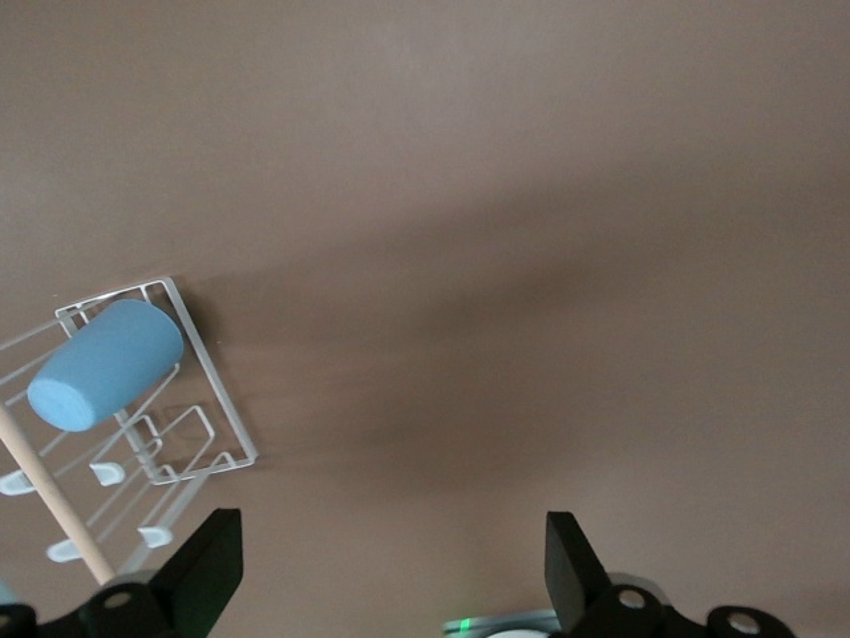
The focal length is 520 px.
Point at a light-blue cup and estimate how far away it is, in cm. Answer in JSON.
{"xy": [128, 346], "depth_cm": 43.2}
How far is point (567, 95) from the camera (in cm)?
42.4
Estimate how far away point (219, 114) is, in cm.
45.2
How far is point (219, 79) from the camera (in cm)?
44.0
